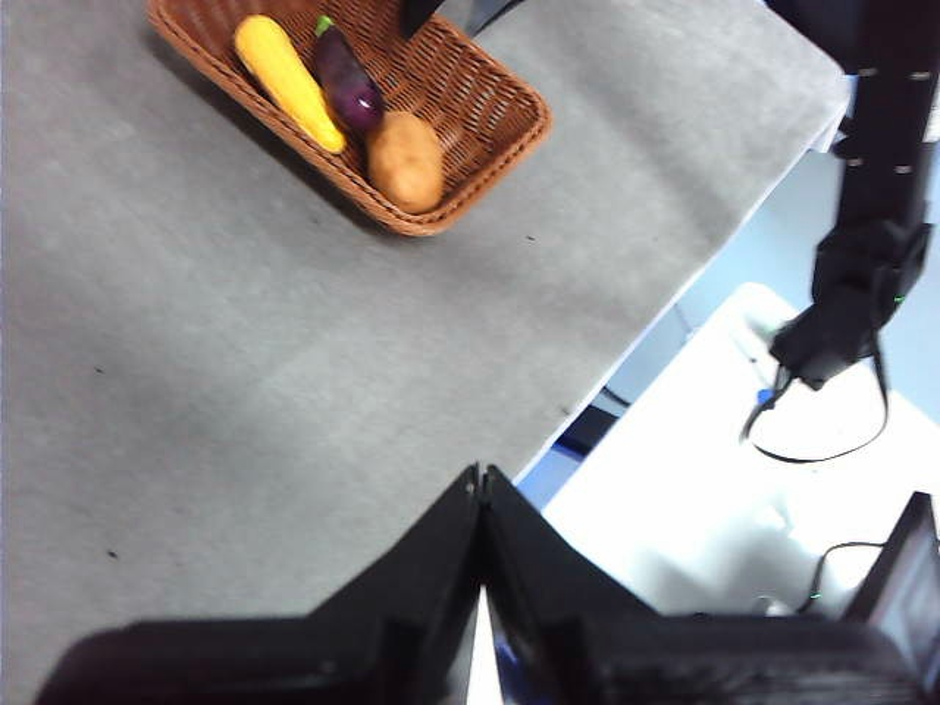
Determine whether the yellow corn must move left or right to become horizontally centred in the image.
right

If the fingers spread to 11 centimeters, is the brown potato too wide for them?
nope

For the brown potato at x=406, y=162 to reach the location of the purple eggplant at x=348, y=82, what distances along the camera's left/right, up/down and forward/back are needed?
left by 4.4 centimeters, up by 6.2 centimeters, forward by 0.4 centimeters

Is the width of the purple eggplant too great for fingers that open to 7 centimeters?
nope

